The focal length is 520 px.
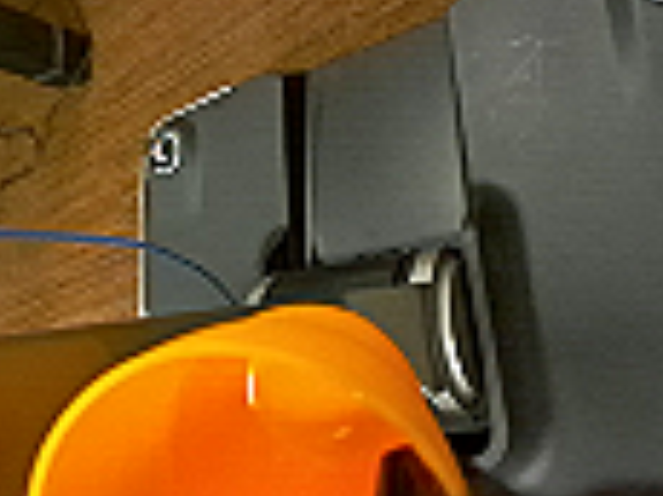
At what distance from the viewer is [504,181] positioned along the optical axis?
0.418 m

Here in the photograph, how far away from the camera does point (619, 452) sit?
348 millimetres

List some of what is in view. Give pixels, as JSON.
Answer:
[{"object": "orange-yellow bowl", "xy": [245, 418]}]

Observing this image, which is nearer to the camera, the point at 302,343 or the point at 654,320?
the point at 302,343

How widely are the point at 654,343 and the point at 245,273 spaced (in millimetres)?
380

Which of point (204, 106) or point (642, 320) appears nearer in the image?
point (642, 320)

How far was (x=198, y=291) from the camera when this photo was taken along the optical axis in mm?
597

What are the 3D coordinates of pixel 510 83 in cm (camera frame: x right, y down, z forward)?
(15.0, -13.8, 43.2)

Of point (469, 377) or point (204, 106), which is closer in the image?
point (469, 377)

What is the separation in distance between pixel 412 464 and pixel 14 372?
136mm

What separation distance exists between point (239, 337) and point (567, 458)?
336mm

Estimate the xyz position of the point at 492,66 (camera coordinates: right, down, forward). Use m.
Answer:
(0.139, -0.156, 0.442)

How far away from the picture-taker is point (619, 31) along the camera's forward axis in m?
0.394

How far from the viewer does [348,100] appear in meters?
0.573

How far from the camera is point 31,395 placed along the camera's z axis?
0.170 meters

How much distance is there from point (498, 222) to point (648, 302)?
0.119 m

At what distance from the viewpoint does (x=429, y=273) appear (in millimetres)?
358

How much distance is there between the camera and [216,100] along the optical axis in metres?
0.627
